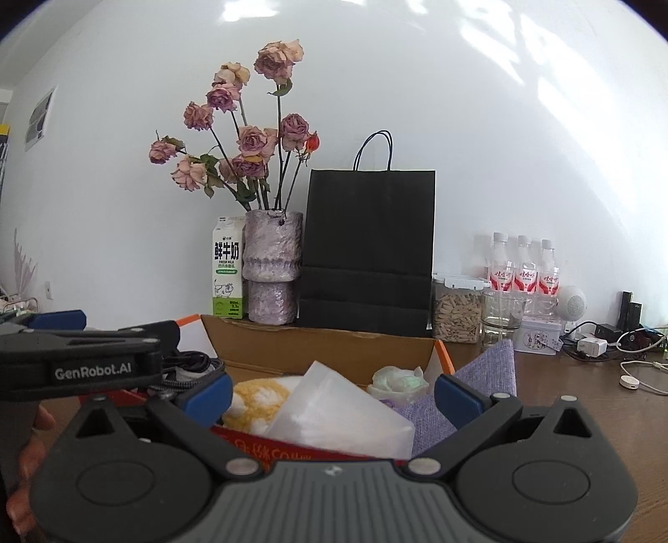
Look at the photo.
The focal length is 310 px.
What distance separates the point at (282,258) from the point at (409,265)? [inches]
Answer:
roughly 10.0 inches
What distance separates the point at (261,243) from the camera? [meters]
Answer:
Looks like 0.615 meters.
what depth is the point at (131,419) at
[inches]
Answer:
2.9 inches or so.
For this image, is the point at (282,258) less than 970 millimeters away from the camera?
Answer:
Yes
